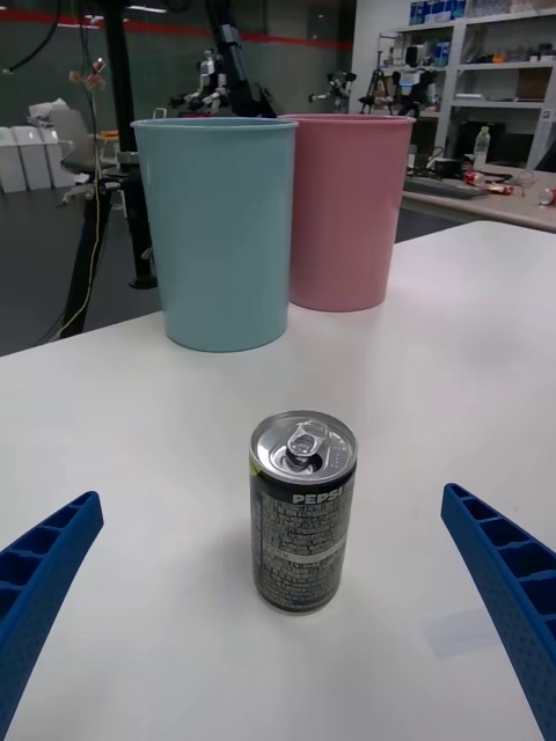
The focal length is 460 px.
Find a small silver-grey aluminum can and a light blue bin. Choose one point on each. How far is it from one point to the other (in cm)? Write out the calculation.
Small silver-grey aluminum can: at (302, 510), depth ≈ 20.7 cm
Light blue bin: at (220, 228), depth ≈ 42.7 cm
Gap across the image ≈ 20.9 cm
Depth gap = 42.7 − 20.7 = 22.0 cm
Total distance = √(gap across the image² + depth gap²) = √(20.9² + 22.0²) = 30.3 cm
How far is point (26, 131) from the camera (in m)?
5.48
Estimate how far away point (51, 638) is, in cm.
23.9
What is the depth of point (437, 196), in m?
1.76
